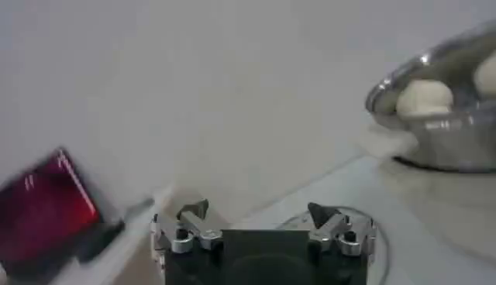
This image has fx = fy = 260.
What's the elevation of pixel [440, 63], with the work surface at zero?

around 192 millimetres

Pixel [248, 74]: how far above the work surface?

around 346 millimetres

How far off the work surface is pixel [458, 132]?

around 202 millimetres

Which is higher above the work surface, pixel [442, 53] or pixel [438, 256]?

pixel [442, 53]

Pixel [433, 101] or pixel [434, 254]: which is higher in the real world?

pixel [433, 101]

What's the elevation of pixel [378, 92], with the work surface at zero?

around 213 millimetres

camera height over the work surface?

around 364 millimetres

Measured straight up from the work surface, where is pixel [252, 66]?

around 357 millimetres

